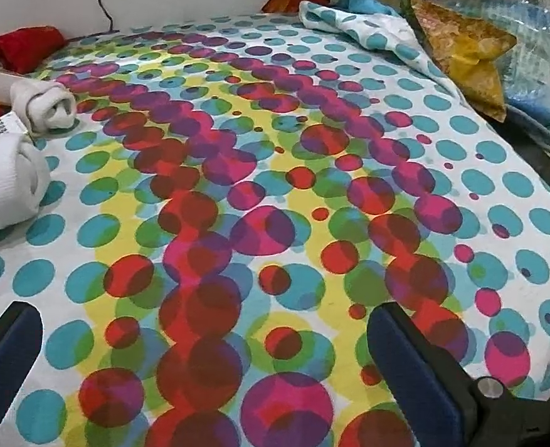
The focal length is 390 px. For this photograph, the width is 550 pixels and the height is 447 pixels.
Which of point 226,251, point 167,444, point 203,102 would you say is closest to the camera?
point 167,444

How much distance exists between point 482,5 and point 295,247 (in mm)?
407

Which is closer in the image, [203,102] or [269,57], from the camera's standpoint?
[203,102]

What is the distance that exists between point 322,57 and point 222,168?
19.6 centimetres

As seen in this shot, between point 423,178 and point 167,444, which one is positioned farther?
point 423,178

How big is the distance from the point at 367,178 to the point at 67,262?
0.171 meters

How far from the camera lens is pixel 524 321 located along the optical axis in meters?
0.154

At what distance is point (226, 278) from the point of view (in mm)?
172

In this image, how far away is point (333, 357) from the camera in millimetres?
147

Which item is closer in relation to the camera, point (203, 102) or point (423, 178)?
point (423, 178)

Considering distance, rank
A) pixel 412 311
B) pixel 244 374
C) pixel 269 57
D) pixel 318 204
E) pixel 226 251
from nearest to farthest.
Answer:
1. pixel 244 374
2. pixel 412 311
3. pixel 226 251
4. pixel 318 204
5. pixel 269 57

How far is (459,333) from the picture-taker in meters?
0.153

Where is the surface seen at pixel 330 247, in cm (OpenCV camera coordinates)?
(2.7, 1.2, 18.7)

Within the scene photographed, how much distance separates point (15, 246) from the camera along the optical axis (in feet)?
0.584

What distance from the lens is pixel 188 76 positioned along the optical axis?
0.323 metres

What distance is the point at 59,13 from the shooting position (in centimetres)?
39.0

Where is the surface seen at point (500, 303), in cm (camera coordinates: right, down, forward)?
(11.1, 4.0, 16.2)

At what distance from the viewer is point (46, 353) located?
13.8cm

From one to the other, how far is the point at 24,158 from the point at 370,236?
0.187 metres

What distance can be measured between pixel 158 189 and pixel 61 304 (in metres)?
0.087

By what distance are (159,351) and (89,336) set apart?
0.107 feet

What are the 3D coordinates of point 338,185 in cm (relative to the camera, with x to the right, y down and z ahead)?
(3.6, -2.1, 21.7)

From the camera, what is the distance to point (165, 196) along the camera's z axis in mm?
210
